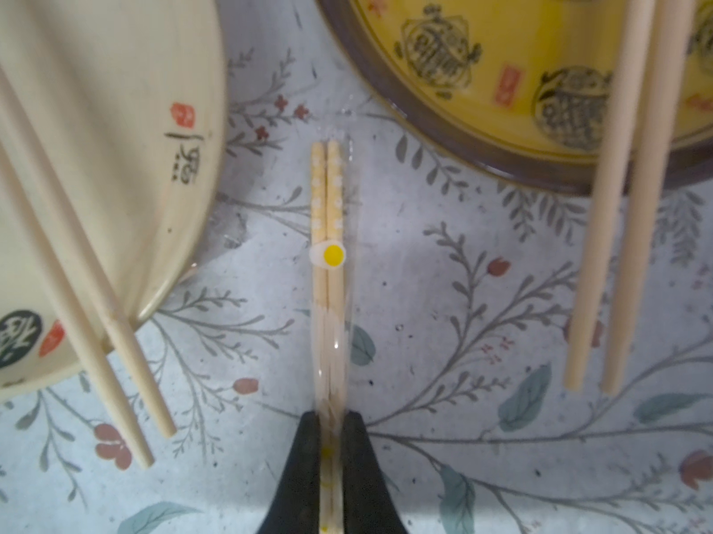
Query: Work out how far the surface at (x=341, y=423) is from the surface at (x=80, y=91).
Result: Best guess: 123 mm.
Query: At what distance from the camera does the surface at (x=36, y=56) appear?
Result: It's about 79 mm away.
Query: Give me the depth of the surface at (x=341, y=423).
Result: It's 97 mm away.
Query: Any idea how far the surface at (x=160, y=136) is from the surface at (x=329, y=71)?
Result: 53 mm
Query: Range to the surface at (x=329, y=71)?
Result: Somewhere near 87 mm.
